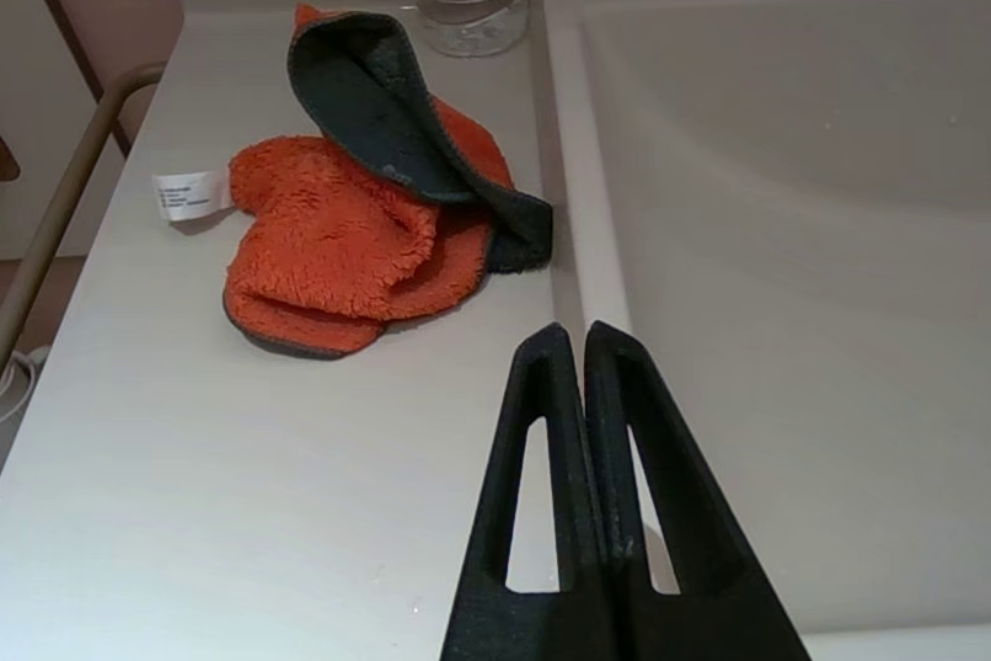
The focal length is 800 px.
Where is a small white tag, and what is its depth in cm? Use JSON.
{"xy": [191, 192], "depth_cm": 37.2}
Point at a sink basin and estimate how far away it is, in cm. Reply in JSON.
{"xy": [863, 155], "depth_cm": 44.7}
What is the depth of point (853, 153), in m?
0.446
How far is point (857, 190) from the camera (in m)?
0.457
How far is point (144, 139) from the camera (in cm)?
42.9
